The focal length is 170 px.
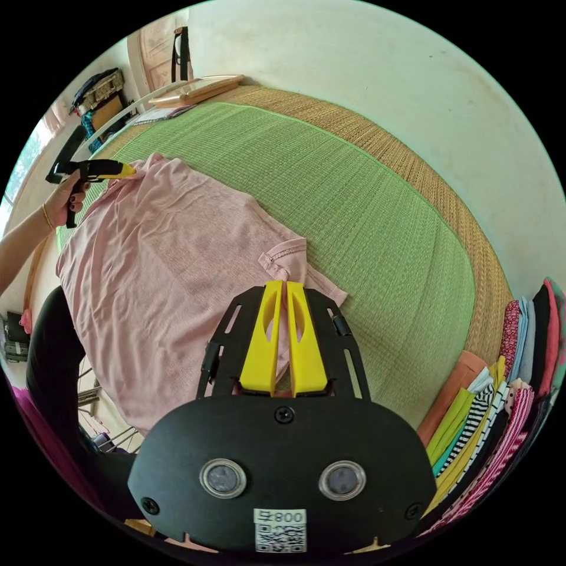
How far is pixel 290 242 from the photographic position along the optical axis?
0.292m

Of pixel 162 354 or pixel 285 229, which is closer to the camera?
pixel 162 354

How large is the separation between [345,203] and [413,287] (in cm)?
24.8

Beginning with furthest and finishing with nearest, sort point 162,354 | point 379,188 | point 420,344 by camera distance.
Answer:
point 379,188
point 420,344
point 162,354

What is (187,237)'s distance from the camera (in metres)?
0.283

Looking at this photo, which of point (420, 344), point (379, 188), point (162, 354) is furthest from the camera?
point (379, 188)

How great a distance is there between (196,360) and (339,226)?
369mm

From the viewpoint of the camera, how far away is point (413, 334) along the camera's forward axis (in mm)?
287

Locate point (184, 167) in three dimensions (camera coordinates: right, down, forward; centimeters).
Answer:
(-26.9, -32.2, 32.3)

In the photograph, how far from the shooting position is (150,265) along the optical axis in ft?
0.848

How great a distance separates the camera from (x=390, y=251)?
1.065ft

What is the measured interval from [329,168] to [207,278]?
0.405m

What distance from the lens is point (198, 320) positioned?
0.805ft

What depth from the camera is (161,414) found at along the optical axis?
19.2cm

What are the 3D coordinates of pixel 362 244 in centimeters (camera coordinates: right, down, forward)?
(16.4, -9.3, 32.2)

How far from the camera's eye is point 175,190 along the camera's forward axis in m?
0.311

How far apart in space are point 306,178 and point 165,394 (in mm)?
531

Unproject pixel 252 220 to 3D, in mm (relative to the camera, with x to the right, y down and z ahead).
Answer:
(-60, -125, 287)

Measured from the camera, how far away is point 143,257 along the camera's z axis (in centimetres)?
26.0

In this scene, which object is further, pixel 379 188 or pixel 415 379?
pixel 379 188

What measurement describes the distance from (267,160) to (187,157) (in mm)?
245

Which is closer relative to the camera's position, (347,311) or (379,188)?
(347,311)

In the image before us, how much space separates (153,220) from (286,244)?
0.310m
